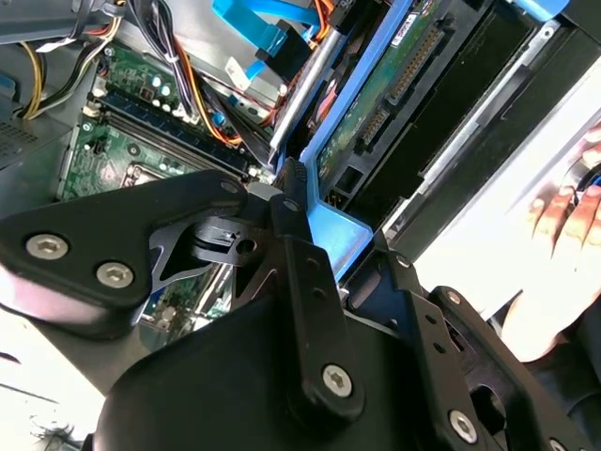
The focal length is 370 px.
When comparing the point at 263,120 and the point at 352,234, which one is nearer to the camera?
the point at 352,234

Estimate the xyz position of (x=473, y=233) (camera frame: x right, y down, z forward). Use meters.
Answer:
(0.194, 0.012, 0.413)

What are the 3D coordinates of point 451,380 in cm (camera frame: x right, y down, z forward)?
(3.2, 3.3, 7.8)

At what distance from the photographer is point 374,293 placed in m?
0.120

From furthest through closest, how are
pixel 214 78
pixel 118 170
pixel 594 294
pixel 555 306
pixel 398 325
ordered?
pixel 555 306 → pixel 594 294 → pixel 118 170 → pixel 214 78 → pixel 398 325

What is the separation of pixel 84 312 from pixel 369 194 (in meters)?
0.108

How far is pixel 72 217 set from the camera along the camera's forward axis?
7.5cm

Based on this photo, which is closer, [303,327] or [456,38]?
[303,327]

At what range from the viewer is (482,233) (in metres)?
0.413

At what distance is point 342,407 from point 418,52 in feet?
0.377

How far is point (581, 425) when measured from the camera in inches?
21.37

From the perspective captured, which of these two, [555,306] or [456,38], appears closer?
[456,38]

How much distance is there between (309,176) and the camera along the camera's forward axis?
153 millimetres

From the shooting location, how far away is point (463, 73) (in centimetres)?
12.7

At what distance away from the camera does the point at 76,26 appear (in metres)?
0.236

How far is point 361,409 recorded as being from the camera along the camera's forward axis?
0.204 ft

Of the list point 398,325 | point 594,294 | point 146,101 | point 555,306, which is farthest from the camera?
point 555,306

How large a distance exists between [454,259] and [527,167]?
0.411 ft

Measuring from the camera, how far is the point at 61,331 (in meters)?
0.066

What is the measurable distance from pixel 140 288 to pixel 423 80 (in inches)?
4.44

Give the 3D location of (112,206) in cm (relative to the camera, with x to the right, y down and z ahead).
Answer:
(-4.2, -0.4, 8.3)

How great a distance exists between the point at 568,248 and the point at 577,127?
11.8 centimetres

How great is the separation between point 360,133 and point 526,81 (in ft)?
0.303
